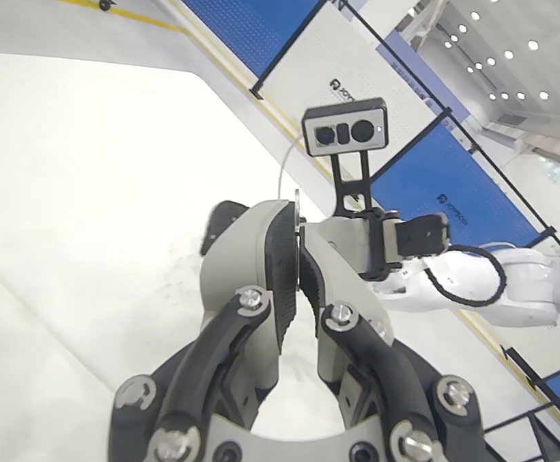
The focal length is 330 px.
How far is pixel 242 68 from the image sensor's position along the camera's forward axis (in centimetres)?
294.8

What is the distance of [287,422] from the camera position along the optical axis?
0.333m

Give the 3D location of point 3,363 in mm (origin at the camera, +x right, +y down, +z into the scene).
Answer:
(-179, 85, 212)

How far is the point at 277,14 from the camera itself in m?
2.627

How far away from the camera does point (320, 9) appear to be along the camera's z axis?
252.1 cm

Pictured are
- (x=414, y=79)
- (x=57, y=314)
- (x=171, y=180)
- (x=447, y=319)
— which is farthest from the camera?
(x=447, y=319)

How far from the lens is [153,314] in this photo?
0.996 ft

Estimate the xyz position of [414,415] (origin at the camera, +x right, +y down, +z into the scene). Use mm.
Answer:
(27, 37, 63)

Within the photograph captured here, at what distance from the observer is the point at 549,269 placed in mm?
401

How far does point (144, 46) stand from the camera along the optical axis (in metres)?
2.143

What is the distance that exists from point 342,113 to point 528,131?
7.121 metres

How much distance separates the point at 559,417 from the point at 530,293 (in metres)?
4.344

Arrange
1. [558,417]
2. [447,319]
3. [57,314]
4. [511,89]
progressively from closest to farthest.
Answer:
[57,314] → [447,319] → [558,417] → [511,89]

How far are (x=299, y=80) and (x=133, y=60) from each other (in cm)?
137.1

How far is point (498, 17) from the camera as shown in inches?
195.60

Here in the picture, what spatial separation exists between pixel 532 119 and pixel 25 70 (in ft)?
24.413

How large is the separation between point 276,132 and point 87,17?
4.906 ft

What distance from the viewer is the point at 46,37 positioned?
1541 mm

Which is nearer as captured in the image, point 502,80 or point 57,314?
point 57,314

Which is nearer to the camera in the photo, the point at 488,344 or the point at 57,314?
the point at 57,314

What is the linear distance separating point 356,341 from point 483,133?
7051 mm

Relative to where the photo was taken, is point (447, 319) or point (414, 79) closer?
point (414, 79)

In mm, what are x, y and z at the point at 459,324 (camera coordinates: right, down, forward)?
(1727, 908, 3003)
